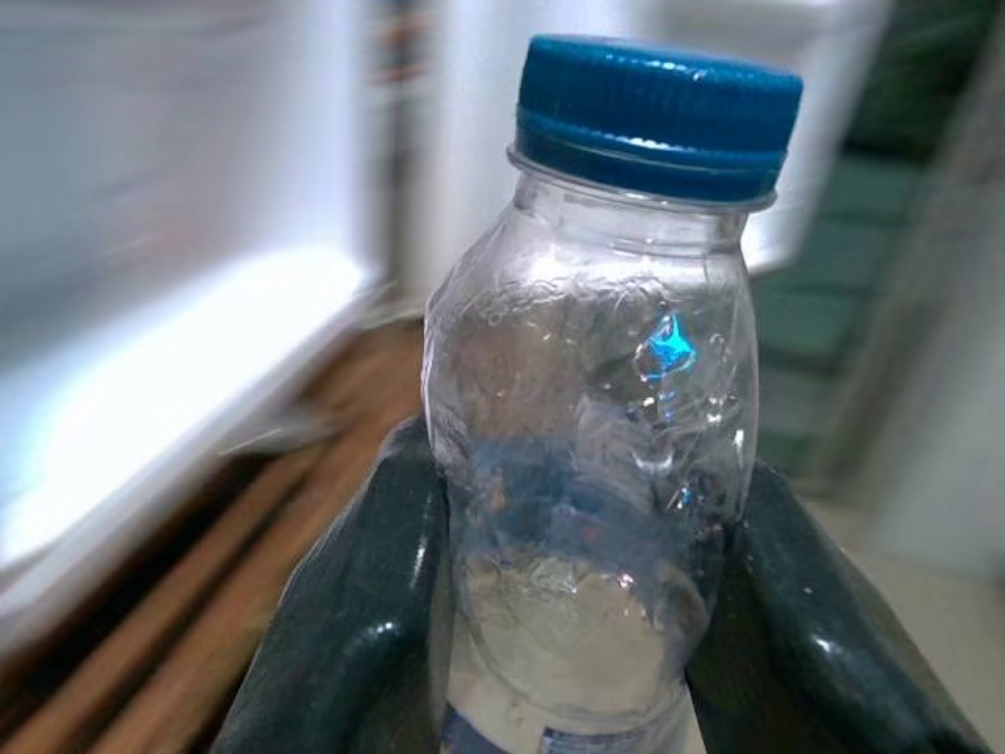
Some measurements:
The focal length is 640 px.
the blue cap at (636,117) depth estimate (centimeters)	6
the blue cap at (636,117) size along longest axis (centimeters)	3
